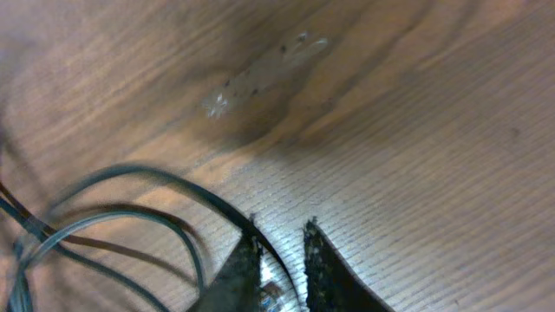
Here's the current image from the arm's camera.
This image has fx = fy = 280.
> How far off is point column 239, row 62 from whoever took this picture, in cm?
Estimated at 17.1 cm.
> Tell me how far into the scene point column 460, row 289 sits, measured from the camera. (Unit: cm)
Roughly 16.3 cm from the viewpoint.
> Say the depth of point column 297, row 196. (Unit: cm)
17.0 cm, roughly.
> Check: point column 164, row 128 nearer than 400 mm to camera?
Yep
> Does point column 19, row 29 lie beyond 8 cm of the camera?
Yep
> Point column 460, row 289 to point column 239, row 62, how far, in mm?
It comes to 188 mm.
